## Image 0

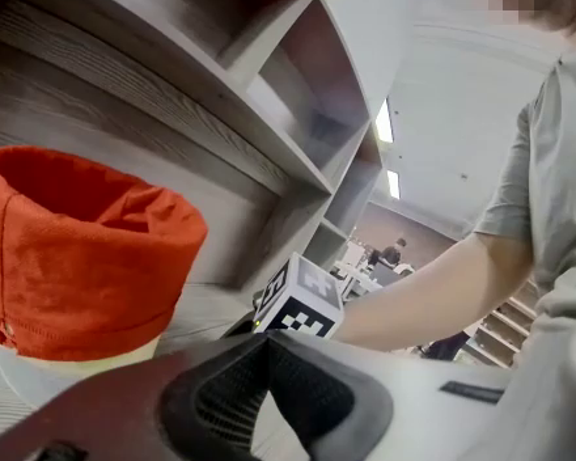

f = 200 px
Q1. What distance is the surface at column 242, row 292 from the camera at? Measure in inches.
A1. 19.7 inches

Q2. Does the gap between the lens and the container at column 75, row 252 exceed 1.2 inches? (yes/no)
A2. Yes

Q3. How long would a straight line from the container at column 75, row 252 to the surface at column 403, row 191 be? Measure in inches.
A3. 189.5 inches

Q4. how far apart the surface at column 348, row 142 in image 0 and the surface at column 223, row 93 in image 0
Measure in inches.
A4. 13.4 inches

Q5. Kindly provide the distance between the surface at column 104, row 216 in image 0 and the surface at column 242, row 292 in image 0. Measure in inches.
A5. 15.6 inches

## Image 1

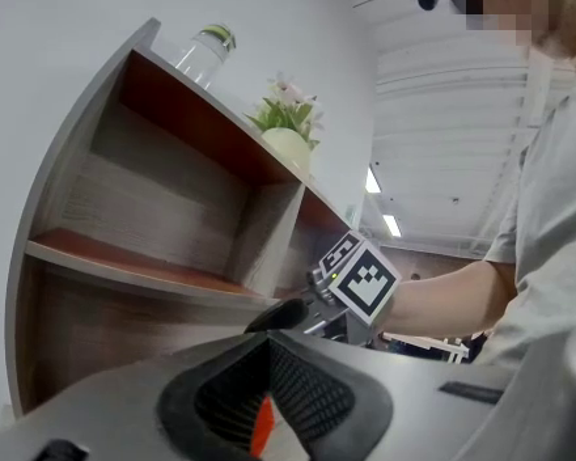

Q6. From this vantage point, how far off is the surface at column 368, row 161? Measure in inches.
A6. 38.8 inches

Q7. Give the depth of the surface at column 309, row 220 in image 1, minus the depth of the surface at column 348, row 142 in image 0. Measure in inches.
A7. 4.3 inches

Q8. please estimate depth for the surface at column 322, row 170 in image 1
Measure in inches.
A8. 25.1 inches

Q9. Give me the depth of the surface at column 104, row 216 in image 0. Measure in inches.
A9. 6.2 inches

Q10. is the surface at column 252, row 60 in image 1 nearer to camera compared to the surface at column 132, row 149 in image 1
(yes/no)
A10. No

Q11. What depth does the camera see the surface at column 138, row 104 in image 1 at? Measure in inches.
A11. 8.0 inches

